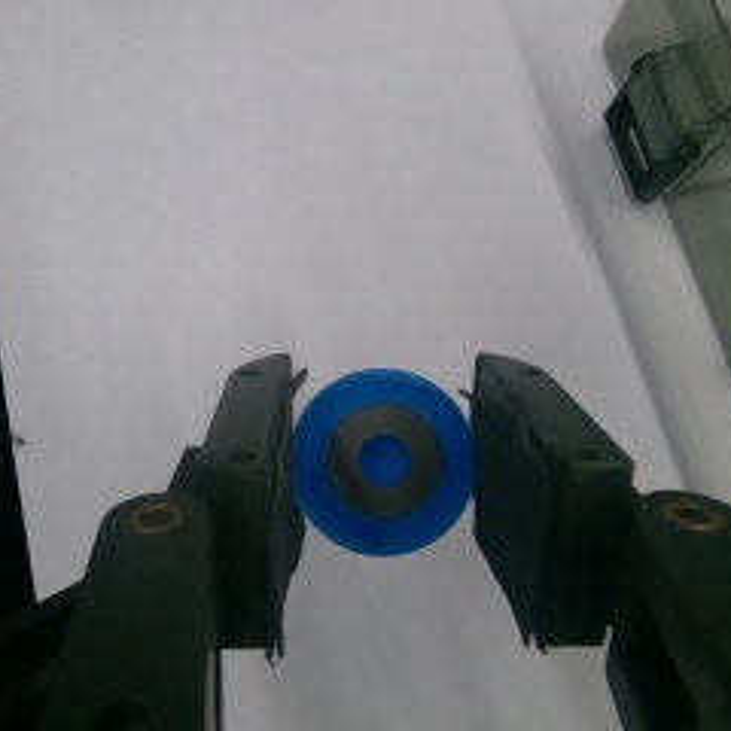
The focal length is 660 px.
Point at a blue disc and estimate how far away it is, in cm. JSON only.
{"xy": [382, 430], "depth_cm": 9.3}
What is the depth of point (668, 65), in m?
0.15
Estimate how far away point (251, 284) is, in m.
0.17
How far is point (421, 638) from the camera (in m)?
0.15
